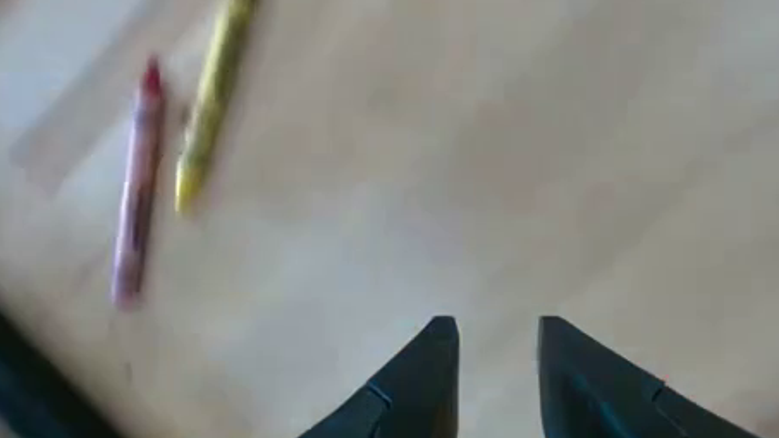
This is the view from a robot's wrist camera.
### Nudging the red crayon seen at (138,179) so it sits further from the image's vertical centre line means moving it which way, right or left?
Left.

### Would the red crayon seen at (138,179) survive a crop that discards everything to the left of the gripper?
No.

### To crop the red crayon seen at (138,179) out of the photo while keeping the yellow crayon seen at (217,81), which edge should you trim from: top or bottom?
Bottom.

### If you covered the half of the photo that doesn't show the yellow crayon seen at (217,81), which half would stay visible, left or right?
Left.

